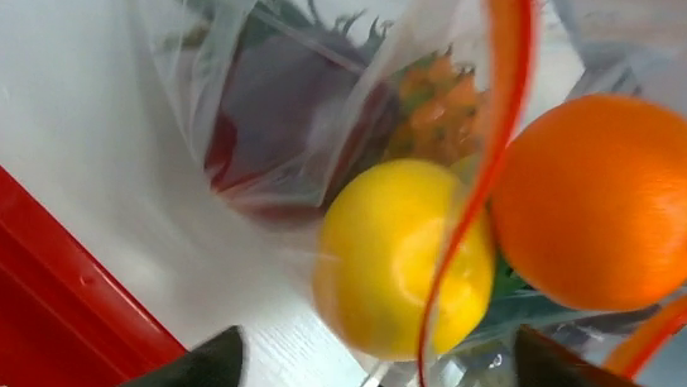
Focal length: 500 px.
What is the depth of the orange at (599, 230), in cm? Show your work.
True span ≈ 7.0 cm
Edge pixels: (574, 307), (644, 101)
Span in pixels = √((644 - 574)² + (307 - 101)²) = 218 px
Depth = focal length × true span / span in pixels = 500 × 7.0 / 218 = 16.1 cm
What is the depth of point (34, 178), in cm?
22.5
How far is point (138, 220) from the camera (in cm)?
25.1
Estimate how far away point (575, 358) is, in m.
0.114
